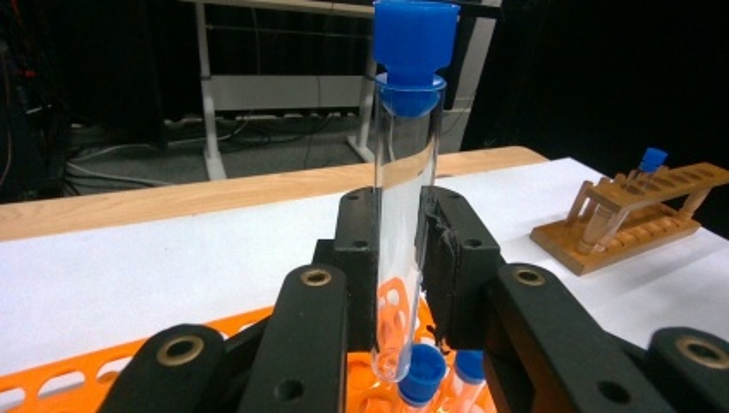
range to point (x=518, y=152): 692mm
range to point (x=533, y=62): 1317mm
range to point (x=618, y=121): 1086mm
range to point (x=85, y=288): 284mm
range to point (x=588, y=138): 1178mm
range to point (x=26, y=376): 178mm
